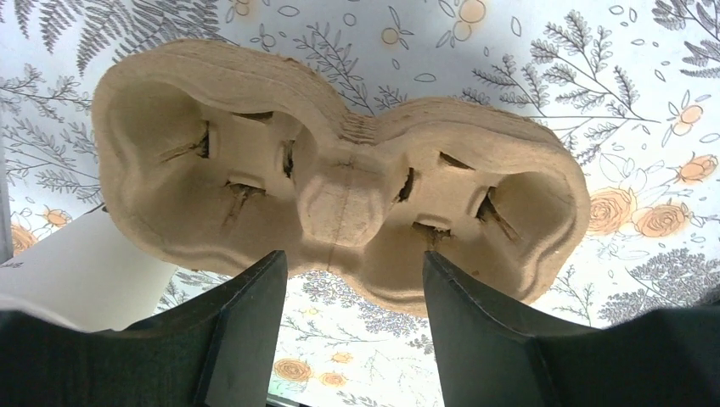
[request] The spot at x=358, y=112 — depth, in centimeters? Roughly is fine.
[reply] 21 centimeters from the camera.
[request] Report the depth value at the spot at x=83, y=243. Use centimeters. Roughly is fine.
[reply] Around 20 centimeters.
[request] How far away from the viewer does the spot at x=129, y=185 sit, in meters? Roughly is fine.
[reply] It's roughly 0.16 meters from the lens.
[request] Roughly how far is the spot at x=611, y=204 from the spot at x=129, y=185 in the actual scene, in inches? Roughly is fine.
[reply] Around 11 inches.
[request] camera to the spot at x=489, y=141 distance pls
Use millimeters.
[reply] 139 millimeters.
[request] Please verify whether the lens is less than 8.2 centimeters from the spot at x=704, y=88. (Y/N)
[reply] N
